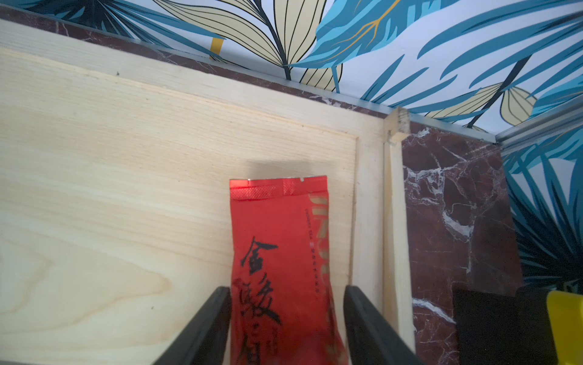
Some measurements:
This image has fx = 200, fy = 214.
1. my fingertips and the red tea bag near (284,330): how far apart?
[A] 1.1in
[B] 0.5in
B
